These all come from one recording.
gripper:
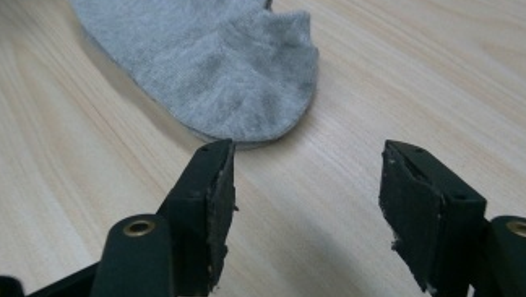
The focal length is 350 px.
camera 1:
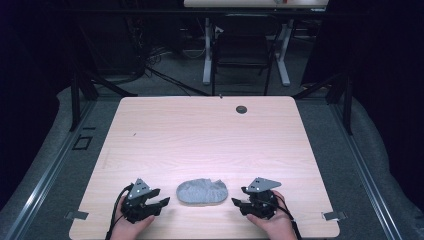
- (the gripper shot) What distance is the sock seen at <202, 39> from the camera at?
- 17.3 cm.
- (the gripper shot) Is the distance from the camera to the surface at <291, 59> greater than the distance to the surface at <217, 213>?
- Yes.
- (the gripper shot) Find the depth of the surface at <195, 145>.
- 16.0 cm.
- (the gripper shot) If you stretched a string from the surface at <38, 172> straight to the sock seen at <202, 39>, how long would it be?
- 9.6 cm.
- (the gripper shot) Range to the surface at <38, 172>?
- 16.1 cm.
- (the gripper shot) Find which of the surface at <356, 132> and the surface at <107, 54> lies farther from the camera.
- The surface at <107, 54>.
